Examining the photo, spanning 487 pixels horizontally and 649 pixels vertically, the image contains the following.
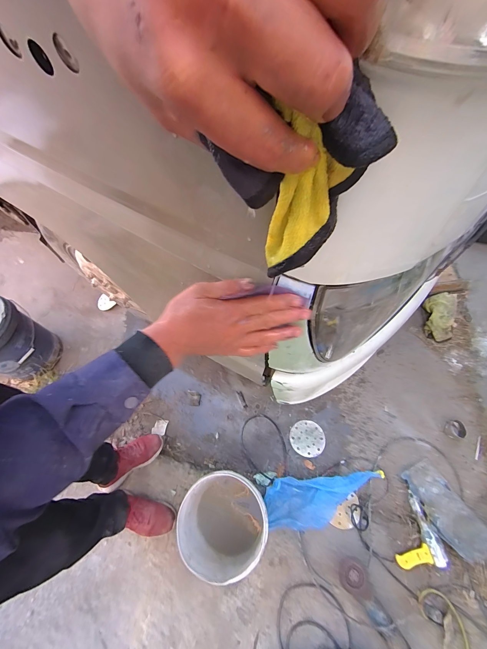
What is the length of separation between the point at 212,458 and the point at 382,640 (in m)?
0.717

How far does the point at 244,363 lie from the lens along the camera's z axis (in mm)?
676

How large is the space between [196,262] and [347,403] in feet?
3.310

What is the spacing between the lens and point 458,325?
1.203 meters

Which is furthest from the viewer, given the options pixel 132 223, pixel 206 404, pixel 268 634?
pixel 206 404

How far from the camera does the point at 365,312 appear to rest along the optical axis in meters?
0.390

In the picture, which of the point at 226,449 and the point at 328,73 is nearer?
the point at 328,73

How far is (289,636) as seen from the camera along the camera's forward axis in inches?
31.44

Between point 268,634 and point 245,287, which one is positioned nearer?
point 245,287

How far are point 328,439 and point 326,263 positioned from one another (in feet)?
3.259

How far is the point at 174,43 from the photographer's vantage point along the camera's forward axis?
96mm

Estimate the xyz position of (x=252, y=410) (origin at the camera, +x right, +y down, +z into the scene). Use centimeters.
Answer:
(4.2, 38.0, 116.7)

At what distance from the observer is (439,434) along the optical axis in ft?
3.395

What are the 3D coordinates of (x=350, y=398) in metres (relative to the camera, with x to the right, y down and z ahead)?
(0.465, 0.320, 1.144)

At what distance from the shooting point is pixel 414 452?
1022 millimetres

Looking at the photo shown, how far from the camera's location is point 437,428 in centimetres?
104.5

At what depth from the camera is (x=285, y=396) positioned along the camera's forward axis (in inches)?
28.87

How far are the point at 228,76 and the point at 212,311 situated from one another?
24.5 cm

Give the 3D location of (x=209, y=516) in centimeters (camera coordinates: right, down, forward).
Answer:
(-12.3, 69.3, 95.1)

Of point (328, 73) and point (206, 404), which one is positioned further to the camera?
point (206, 404)

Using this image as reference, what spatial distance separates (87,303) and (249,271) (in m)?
1.509

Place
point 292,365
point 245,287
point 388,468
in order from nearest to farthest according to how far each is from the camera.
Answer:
point 245,287
point 292,365
point 388,468

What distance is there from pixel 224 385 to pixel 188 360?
21.9 cm
